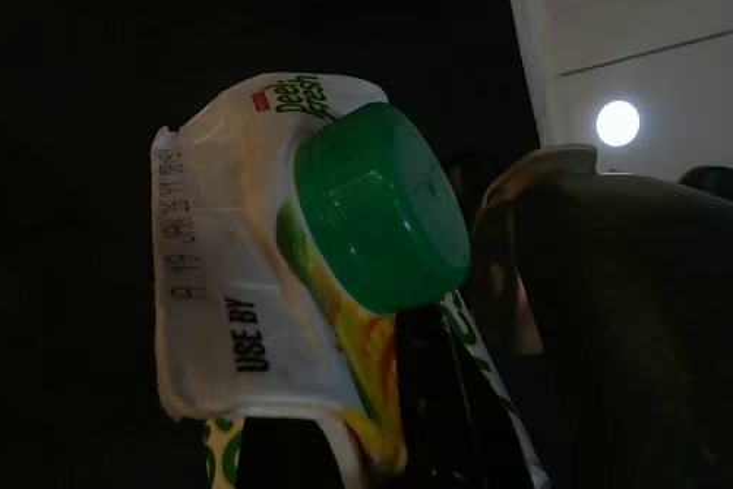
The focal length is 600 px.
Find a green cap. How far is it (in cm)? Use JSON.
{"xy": [379, 208], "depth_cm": 6.5}
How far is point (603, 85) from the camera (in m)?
0.572
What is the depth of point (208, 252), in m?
0.072
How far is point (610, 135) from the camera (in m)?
0.579
